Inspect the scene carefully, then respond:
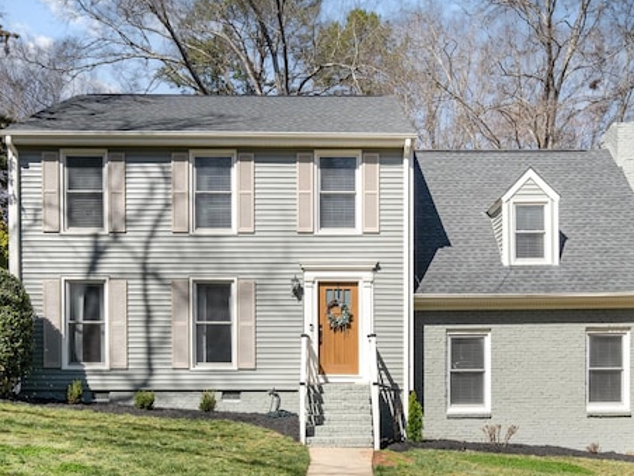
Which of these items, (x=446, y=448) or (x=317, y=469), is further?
(x=446, y=448)

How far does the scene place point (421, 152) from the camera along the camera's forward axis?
757 inches

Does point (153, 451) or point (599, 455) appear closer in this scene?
point (153, 451)

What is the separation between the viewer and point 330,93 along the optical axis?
3147 centimetres

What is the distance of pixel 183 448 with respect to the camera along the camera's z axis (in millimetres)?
11773

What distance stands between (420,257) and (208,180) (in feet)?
14.7

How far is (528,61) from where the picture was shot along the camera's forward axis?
96.3 ft

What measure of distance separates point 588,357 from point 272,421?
20.3 feet

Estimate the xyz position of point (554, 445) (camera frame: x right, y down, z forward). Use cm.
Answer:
(453, 396, 1551)

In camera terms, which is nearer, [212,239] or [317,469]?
[317,469]

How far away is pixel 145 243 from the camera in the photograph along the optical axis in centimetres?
1605

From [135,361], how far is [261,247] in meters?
3.25

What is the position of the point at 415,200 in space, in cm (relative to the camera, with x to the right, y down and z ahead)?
(215, -82, 1790)

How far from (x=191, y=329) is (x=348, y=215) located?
372 centimetres

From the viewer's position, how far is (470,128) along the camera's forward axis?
29.5 metres

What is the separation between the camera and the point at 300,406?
13.8 metres

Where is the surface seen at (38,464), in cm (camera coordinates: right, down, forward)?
(-329, 267, 982)

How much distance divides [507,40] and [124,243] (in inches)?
727

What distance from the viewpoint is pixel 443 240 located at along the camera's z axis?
56.0 feet

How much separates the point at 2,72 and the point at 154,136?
22828mm

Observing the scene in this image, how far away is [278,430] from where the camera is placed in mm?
14282
